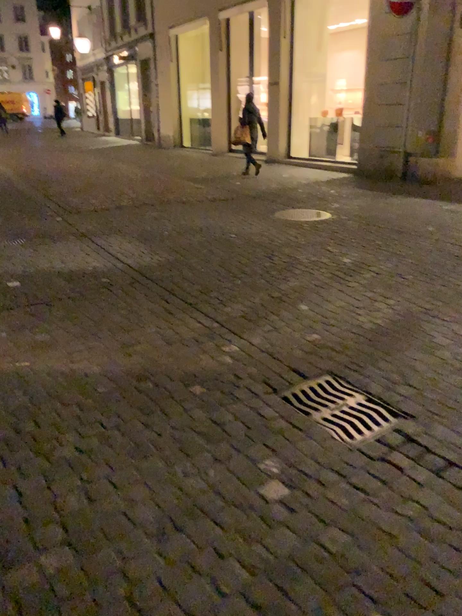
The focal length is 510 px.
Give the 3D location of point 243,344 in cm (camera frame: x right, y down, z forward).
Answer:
(8, 25, 298)

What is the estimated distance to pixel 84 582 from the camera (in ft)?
4.77

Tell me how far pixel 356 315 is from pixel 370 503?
1.70m

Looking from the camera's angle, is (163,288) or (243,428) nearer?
(243,428)

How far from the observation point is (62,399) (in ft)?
7.82

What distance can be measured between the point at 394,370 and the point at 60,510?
175cm

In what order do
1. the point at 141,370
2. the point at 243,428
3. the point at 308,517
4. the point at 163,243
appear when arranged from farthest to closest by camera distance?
the point at 163,243
the point at 141,370
the point at 243,428
the point at 308,517

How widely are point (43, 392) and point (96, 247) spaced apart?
261 cm

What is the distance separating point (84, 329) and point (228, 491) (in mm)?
1653

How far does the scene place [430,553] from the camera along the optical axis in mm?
1561

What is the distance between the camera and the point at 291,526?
1671mm

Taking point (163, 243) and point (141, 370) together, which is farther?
point (163, 243)

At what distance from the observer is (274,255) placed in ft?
14.9

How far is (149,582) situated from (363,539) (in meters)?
0.68

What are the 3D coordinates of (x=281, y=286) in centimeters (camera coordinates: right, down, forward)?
(39, -11, 385)

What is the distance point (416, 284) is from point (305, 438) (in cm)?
214

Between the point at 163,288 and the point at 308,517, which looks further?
the point at 163,288

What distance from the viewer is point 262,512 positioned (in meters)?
1.73

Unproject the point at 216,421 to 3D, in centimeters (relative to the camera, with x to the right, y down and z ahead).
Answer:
(-6, 53, 224)

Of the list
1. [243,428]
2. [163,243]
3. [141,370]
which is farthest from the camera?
[163,243]

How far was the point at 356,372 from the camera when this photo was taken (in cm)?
266

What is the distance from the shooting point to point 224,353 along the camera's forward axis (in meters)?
2.86

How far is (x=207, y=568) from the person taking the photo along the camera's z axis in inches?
59.3
